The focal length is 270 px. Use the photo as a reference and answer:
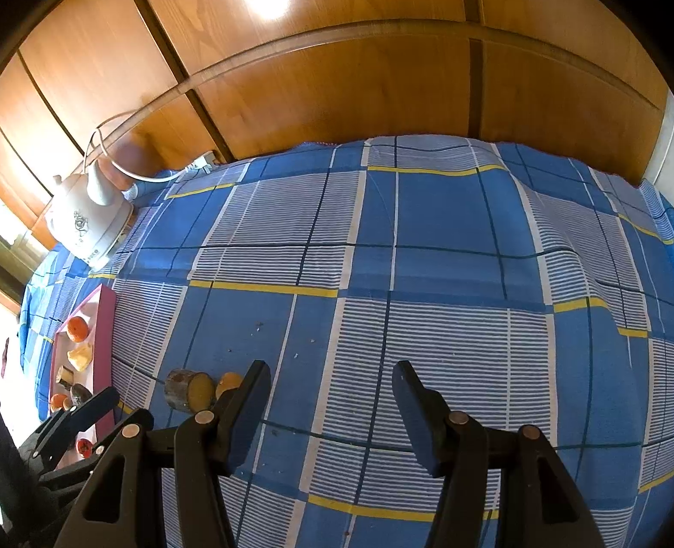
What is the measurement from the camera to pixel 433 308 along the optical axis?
18.5 centimetres

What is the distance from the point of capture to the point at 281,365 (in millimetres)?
188

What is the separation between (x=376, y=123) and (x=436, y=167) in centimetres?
11.6

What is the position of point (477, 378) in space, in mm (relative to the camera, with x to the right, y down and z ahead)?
(96, 69, 151)

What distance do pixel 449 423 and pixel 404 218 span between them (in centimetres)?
19.6

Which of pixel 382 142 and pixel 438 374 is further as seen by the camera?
pixel 382 142

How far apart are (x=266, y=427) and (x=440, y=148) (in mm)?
341

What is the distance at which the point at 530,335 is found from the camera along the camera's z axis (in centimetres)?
15.5

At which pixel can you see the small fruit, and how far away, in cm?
(229, 381), 16.6 cm

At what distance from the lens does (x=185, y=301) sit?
241 millimetres

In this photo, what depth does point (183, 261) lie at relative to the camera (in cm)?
27.3

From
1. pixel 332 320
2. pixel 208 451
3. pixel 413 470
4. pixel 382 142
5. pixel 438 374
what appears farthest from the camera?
pixel 382 142

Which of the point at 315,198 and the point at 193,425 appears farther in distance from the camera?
the point at 315,198

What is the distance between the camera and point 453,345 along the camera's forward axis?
168mm

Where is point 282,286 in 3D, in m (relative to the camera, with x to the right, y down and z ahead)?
(-0.047, 0.011, 0.224)

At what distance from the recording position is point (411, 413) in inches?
3.24

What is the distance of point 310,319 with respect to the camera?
0.666 ft

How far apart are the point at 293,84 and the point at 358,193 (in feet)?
0.607
